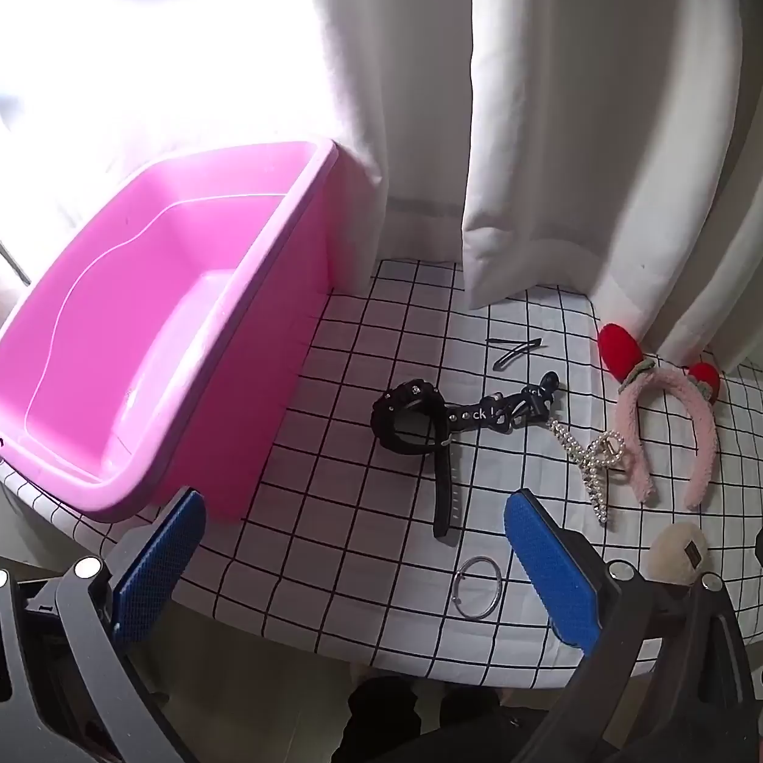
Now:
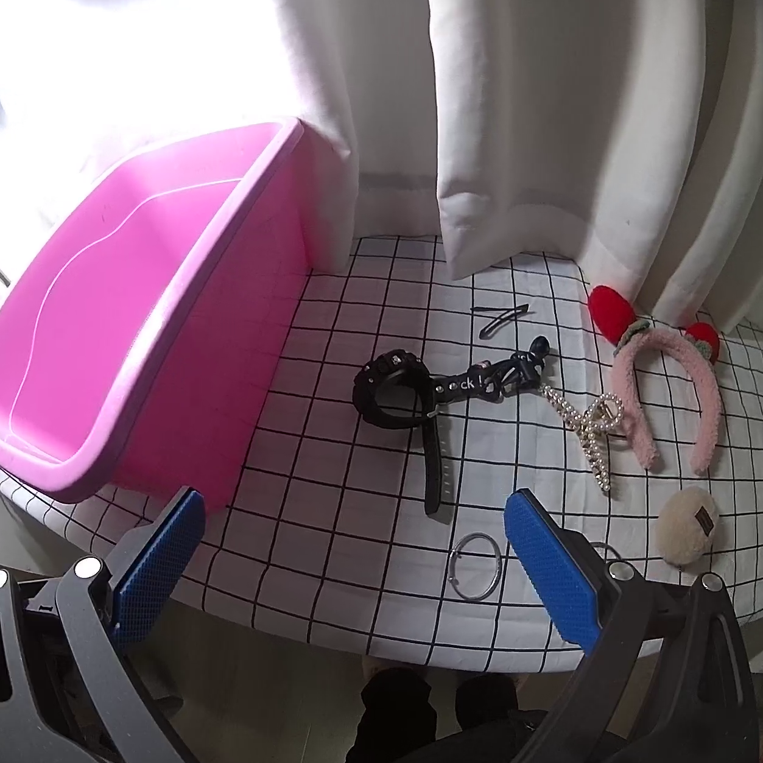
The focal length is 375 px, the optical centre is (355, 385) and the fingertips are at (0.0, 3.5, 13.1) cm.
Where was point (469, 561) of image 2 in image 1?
[472, 582]
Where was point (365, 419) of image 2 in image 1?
[380, 443]
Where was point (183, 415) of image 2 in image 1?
[213, 437]
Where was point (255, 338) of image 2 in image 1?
[277, 356]
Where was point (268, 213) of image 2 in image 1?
[301, 237]
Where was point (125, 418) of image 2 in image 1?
[168, 446]
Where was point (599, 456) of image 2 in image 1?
[599, 489]
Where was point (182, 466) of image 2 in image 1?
[203, 479]
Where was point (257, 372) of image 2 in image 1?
[278, 389]
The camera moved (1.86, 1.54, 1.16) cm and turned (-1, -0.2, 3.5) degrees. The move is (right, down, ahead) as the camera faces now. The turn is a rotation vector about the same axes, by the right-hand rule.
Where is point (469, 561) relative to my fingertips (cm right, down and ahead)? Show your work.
In image 1: (472, 582)
Lens distortion: too large to triangulate
Depth by eye ≈ 26.1 cm
Right of the camera ≈ 8.9 cm
Down from the camera ≈ 13.8 cm
From the fingertips = (right, down, depth) - fingertips = (8.9, 13.8, 26.1) - (0.0, 3.5, 13.1) = (8.9, 10.3, 13.0) cm
Would the fingertips close on that exact spot? no
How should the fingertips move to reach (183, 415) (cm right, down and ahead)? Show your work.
In image 1: (213, 437)
Lens distortion: too large to triangulate
Depth by eye ≈ 21.4 cm
Right of the camera ≈ -10.7 cm
Down from the camera ≈ 1.9 cm
From the fingertips = (right, down, depth) - fingertips = (-10.7, 1.9, 21.4) - (0.0, 3.5, 13.1) = (-10.7, -1.6, 8.3) cm
Would the fingertips close on that exact spot? no
